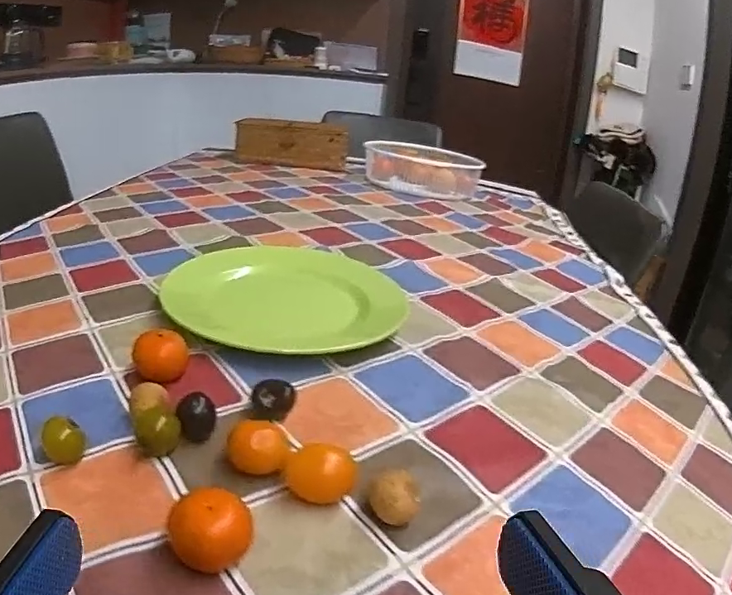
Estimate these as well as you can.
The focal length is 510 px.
1. Which is at less depth: the bare green plate @ [282, 299] or the wooden box @ [291, 141]?
the bare green plate
2. From the camera, how far is point [274, 102]?
2.05 meters
3. Who's farther from the camera here, point [294, 103] or point [37, 296]?
point [294, 103]
4. how far between the wooden box @ [291, 141] and the bare green plate @ [282, 299]
0.73 meters
5. What's the range from the camera to point [695, 304]?
1.81 meters
